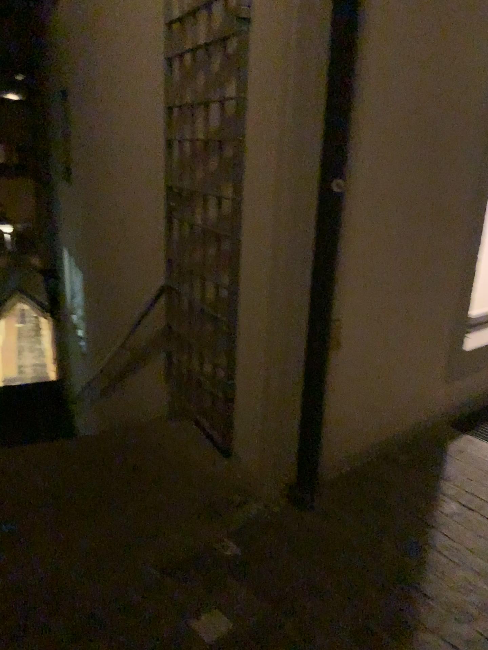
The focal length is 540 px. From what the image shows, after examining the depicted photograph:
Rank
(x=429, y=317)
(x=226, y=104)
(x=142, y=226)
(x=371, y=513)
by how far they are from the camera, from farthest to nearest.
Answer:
(x=142, y=226)
(x=429, y=317)
(x=226, y=104)
(x=371, y=513)

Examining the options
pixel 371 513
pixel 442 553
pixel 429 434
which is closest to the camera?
pixel 442 553

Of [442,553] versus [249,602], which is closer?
[249,602]

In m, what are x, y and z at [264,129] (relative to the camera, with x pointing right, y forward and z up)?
(0.08, 1.96, 0.68)

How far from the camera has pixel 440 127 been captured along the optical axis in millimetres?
2160

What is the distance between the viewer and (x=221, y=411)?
2609 millimetres

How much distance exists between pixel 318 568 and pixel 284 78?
1632mm

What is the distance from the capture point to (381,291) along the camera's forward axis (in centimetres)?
219

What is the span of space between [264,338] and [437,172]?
996 mm

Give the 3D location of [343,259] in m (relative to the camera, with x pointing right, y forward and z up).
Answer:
(0.35, 1.88, 0.21)

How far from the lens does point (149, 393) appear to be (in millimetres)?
4238

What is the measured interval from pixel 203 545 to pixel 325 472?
2.13 feet

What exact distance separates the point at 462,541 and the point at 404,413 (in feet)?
2.19

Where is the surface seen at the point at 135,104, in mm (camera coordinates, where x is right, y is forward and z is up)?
(-782, 3904, 1546)

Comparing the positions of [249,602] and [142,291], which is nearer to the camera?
[249,602]

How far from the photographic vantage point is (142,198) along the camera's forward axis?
3.95 meters

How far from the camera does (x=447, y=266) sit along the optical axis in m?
2.47

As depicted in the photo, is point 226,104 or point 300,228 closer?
point 300,228

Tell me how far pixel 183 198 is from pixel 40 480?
5.21 ft

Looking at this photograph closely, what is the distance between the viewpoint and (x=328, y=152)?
1.71m

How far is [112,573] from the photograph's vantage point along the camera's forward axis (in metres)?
1.77

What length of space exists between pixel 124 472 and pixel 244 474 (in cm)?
52

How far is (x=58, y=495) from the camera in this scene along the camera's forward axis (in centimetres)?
215
